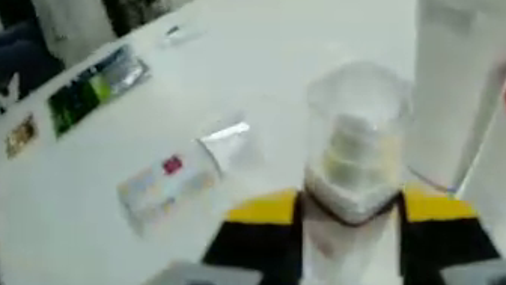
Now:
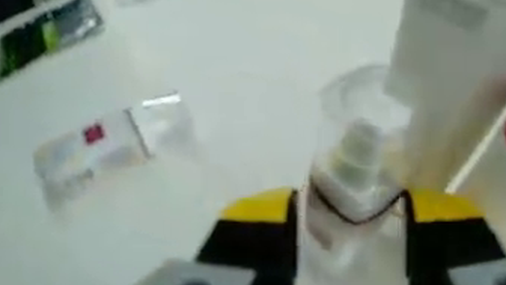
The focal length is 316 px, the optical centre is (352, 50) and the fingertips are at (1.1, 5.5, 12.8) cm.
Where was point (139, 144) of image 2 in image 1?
[214, 168]
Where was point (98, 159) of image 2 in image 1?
[178, 186]
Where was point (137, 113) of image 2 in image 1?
[209, 142]
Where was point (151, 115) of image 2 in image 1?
[223, 141]
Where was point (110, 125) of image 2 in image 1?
[186, 156]
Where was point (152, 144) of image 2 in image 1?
[226, 166]
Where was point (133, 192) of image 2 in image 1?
[210, 210]
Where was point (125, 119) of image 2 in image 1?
[199, 148]
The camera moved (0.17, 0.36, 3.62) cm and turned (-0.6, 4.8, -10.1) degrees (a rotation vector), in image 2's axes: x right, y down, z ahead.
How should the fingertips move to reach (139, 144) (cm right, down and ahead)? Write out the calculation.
Same point in image 1: (214, 168)
Lens distortion: too large to triangulate
Depth by eye ≈ 16.1 cm
Right of the camera ≈ -13.5 cm
Down from the camera ≈ 6.0 cm
From the fingertips = (right, down, depth) - fingertips = (-13.5, 6.0, 16.1) - (1.1, 5.5, 12.8) = (-14.6, 0.5, 3.3) cm
Between the fingers? no
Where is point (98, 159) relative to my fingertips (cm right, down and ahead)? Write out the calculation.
Same point in image 1: (178, 186)
Lens distortion: too large to triangulate
Depth by eye ≈ 13.7 cm
Right of the camera ≈ -15.4 cm
Down from the camera ≈ 6.6 cm
From the fingertips = (right, down, depth) - fingertips = (-15.4, 6.6, 13.7) - (1.1, 5.5, 12.8) = (-16.5, 1.1, 0.9) cm
Between the fingers? no
